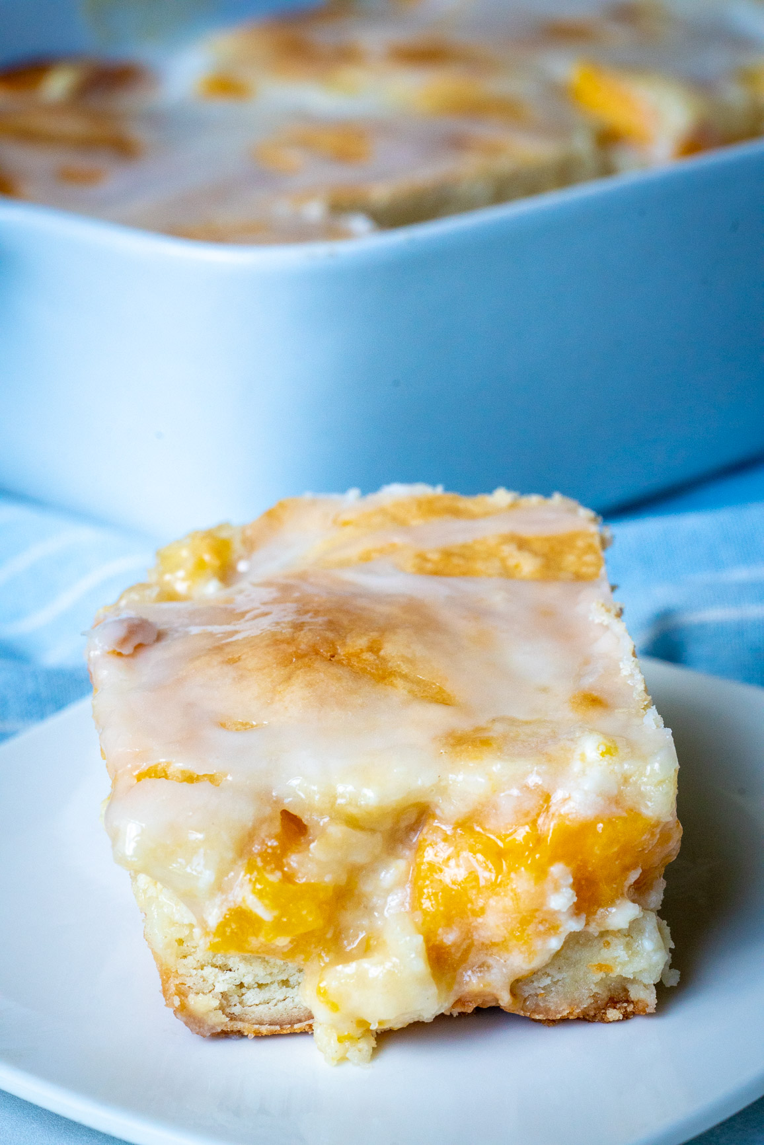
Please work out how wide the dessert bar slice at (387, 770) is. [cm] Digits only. 6.9
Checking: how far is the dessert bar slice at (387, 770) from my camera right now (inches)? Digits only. 9.3
